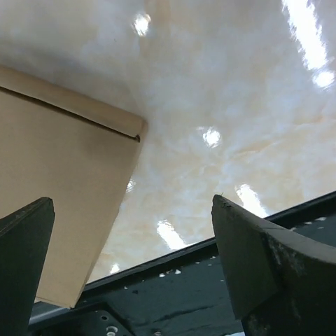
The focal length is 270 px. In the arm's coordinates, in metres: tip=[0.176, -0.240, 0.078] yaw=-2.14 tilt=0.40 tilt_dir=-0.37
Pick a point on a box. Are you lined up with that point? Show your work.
Box: pixel (21, 176)
Going straight down, the gripper lands at: (136, 171)
Error right in the image ~ -0.080 m
Error up in the image ~ -0.005 m
Image right, in the arm's axes = (cos(yaw), sin(yaw)) = (cos(-2.14), sin(-2.14)) = (-0.539, -0.842)
Image up, in the arm's axes = (-sin(yaw), cos(yaw)) = (0.842, -0.539)
Move = error right * image right + error up * image up = -0.080 * (-0.539, -0.842) + (-0.005) * (0.842, -0.539) = (0.039, 0.070) m
Target = tip + move = (0.176, -0.240) + (0.039, 0.070) = (0.215, -0.170) m
Length of the move = sqrt(0.039**2 + 0.070**2) = 0.080 m
Lined up (within 0.02 m)? 0.080 >= 0.02, so no
